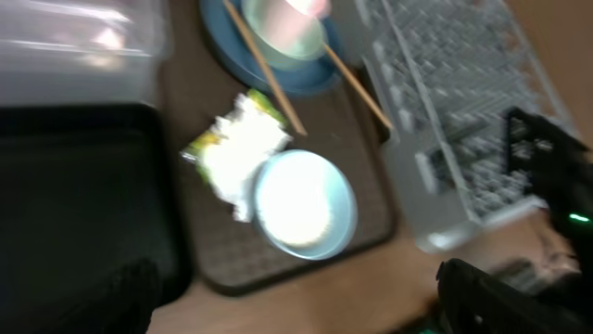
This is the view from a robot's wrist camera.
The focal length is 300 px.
Q1. the pink cup at pixel x=291, y=17 less than 90cm from the end effector fingertips
Return a boolean.
A1. True

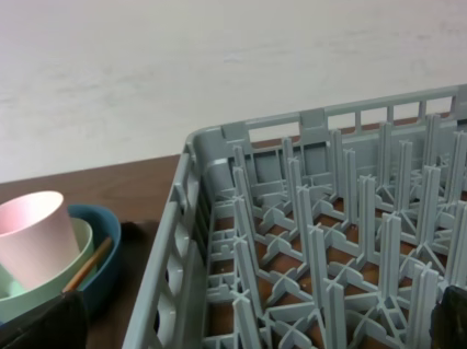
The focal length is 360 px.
Q2. the pink cup at pixel x=23, y=230 less than 19cm from the end effector fingertips
Return a boolean.
A2. False

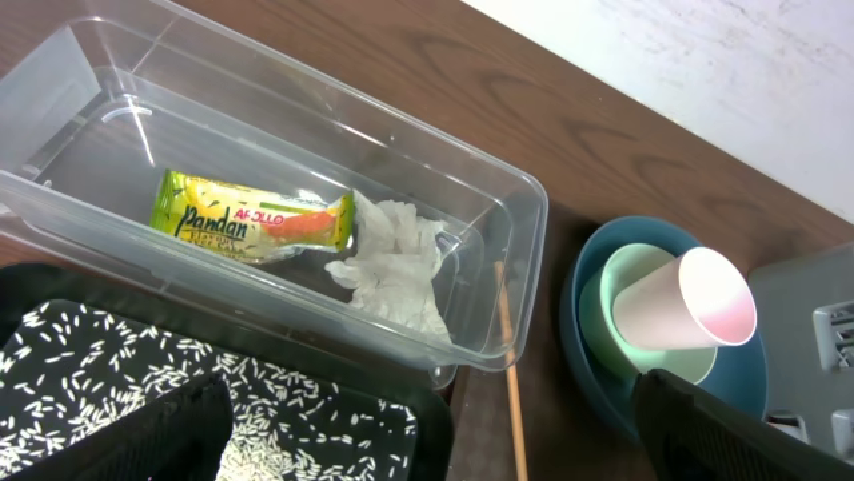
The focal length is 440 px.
Q3. the cup at pixel x=686, y=309 less than 20cm from the end effector fingertips
Return a boolean.
A3. False

